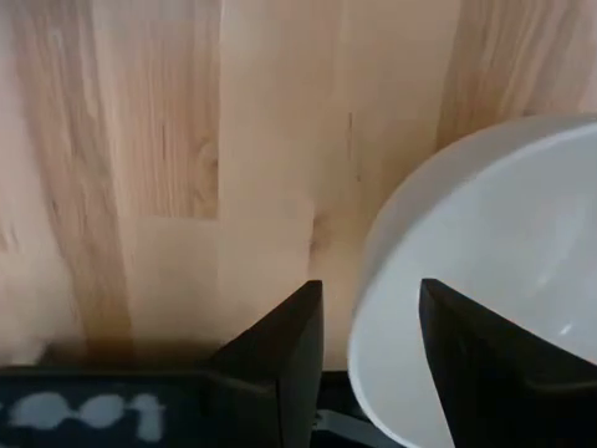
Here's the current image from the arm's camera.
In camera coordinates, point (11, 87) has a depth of 0.167 m.
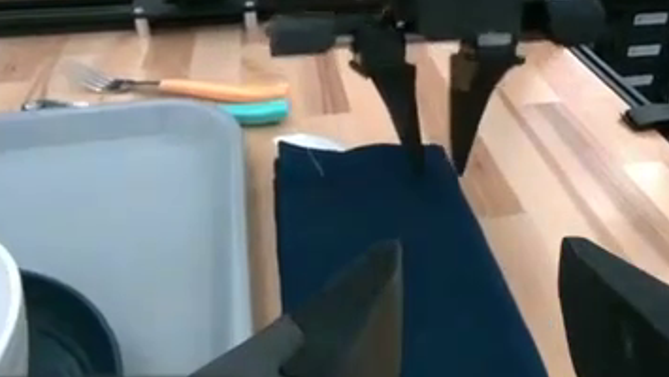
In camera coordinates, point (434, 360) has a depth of 0.290 m.
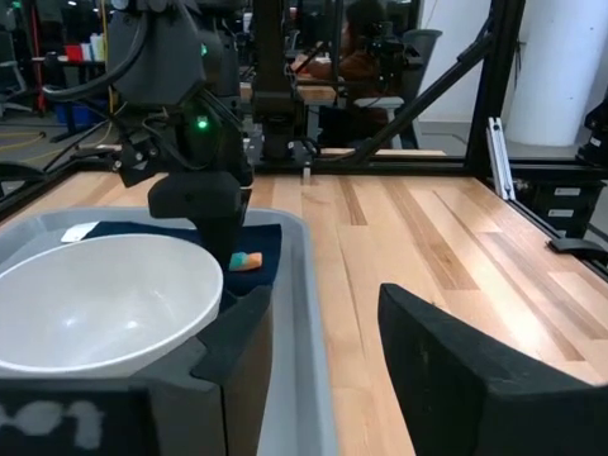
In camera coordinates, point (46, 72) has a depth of 3.657 m.
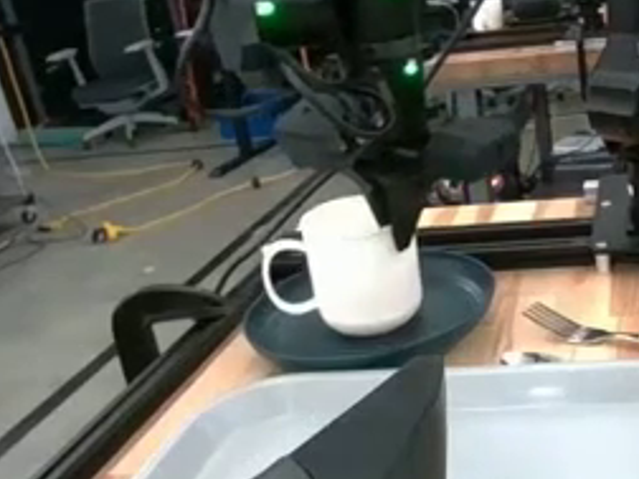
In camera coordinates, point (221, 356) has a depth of 0.672 m.
